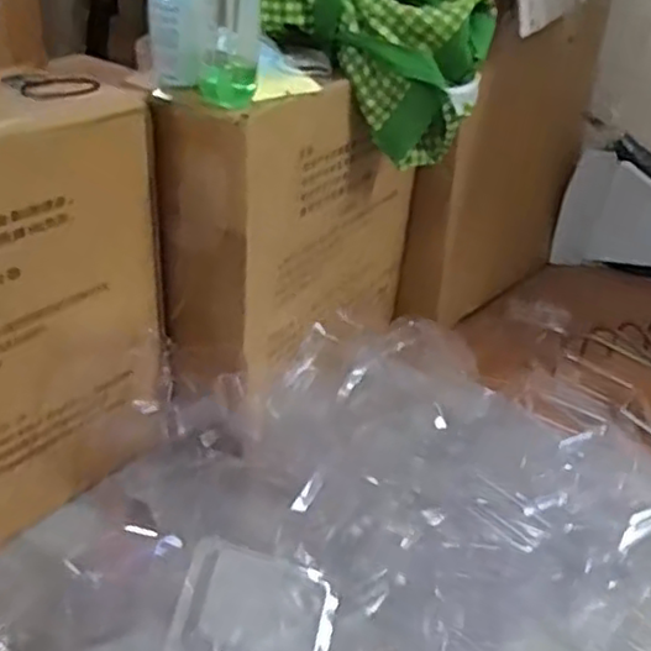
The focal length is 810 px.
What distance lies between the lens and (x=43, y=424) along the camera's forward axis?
1.831 ft

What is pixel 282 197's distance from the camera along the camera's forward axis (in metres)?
0.57

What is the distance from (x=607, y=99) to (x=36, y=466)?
79.7 cm

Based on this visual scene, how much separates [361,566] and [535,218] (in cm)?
54.2

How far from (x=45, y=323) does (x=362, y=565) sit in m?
0.26

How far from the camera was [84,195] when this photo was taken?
51.1 centimetres

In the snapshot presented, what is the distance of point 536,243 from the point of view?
3.171 feet

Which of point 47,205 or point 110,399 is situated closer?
point 47,205

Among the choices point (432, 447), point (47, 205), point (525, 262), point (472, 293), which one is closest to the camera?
point (47, 205)

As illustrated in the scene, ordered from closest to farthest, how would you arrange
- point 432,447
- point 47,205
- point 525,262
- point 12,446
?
1. point 47,205
2. point 12,446
3. point 432,447
4. point 525,262

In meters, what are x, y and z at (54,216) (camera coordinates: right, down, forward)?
(-0.164, -0.066, 0.499)

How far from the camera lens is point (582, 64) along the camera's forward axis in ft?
2.95

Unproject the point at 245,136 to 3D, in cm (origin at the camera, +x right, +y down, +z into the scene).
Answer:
(-5.0, -12.0, 51.4)

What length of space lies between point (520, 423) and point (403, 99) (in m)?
0.26

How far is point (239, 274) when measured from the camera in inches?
22.26

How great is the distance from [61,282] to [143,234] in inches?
2.70

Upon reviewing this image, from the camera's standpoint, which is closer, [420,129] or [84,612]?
[84,612]

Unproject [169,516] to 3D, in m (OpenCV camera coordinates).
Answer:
(-0.102, 0.126, 0.535)

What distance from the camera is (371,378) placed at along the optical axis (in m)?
0.64

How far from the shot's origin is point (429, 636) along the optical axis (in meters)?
0.50

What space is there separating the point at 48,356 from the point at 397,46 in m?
0.33

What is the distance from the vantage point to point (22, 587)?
0.52 m

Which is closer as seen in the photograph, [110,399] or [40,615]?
[40,615]
